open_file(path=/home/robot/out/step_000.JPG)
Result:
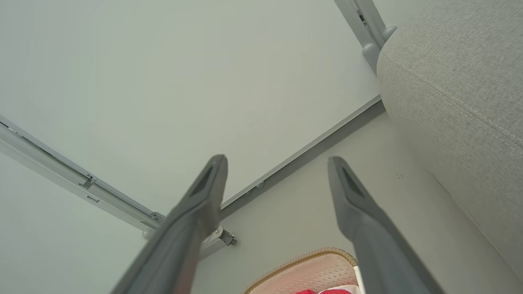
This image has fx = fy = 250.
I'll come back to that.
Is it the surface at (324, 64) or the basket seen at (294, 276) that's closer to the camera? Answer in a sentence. Of the basket seen at (294, 276) and the surface at (324, 64), the one nearer the lens is the basket seen at (294, 276).
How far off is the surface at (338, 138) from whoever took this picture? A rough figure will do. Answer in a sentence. Looking through the camera, the surface at (338, 138) is about 34 inches away.
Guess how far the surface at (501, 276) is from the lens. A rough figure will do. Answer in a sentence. The distance from the camera to the surface at (501, 276) comes out to 15 inches.
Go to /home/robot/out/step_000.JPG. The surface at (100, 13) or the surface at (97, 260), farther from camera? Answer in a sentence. Of the pair the surface at (100, 13) and the surface at (97, 260), the one farther out is the surface at (97, 260).
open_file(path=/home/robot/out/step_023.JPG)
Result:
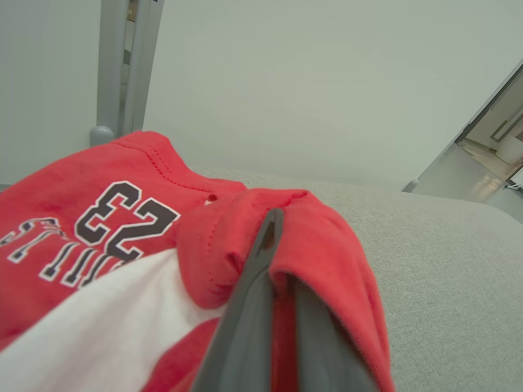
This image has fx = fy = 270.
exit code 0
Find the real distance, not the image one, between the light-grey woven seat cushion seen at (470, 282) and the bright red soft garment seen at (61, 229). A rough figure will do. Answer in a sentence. The 3D distance between the light-grey woven seat cushion seen at (470, 282) and the bright red soft garment seen at (61, 229) comes to 17 inches.
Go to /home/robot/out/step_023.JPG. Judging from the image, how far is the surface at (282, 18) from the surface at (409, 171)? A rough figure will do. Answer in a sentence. The straight-line distance between the surface at (282, 18) and the surface at (409, 171) is 28 inches.
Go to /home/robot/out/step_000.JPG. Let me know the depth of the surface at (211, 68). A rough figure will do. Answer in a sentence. The range from the camera to the surface at (211, 68) is 28 inches.
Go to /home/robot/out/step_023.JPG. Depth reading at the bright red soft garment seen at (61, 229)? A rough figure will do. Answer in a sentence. From where the picture was taken, the bright red soft garment seen at (61, 229) is about 5 inches away.
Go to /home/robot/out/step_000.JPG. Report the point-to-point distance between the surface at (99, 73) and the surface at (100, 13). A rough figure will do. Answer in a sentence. The direct distance between the surface at (99, 73) and the surface at (100, 13) works out to 6 inches.
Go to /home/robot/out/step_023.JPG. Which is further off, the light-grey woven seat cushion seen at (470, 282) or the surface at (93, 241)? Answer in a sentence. Depth comparison of the light-grey woven seat cushion seen at (470, 282) and the surface at (93, 241): the farther is the light-grey woven seat cushion seen at (470, 282).
